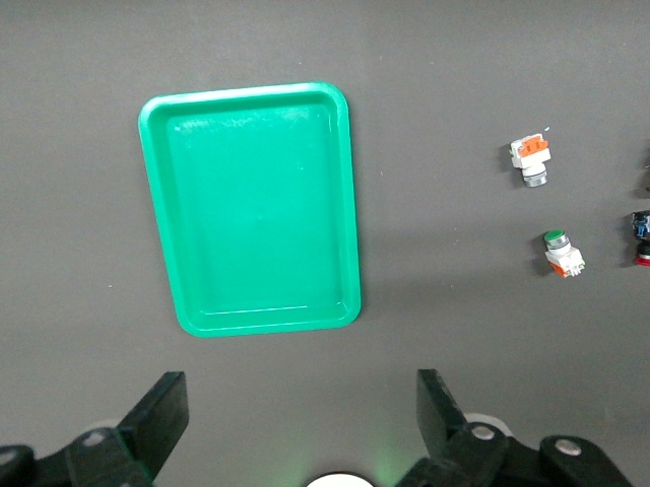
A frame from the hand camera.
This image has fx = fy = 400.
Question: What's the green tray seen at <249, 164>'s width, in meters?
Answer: about 0.264 meters

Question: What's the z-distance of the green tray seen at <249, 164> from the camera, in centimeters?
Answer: about 53.2 centimeters

